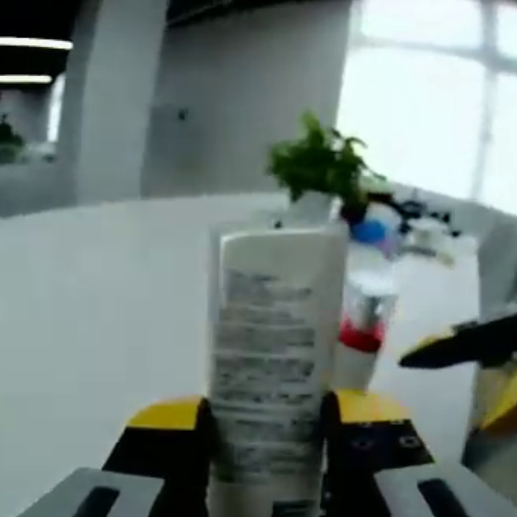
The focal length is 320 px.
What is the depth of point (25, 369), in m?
0.278
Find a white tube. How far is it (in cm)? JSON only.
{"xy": [281, 275], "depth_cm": 9.8}
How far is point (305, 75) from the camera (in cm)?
224.5
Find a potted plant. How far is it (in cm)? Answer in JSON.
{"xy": [319, 166], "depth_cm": 97.4}
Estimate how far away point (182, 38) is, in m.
2.750
